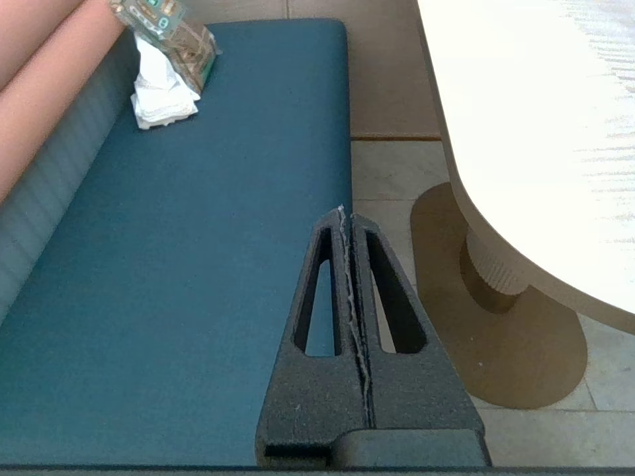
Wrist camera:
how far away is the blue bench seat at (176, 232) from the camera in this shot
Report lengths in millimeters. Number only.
675
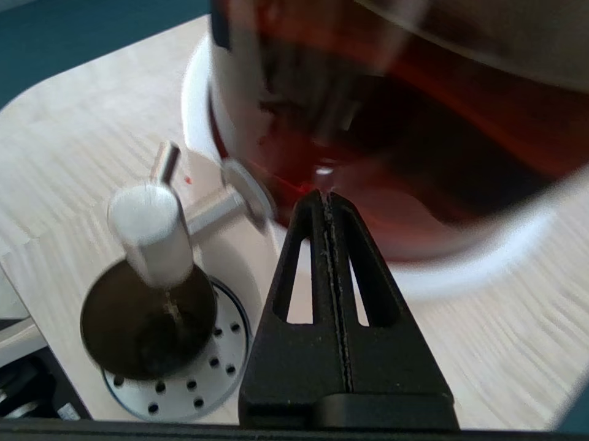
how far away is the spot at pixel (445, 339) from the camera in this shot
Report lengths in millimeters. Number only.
396
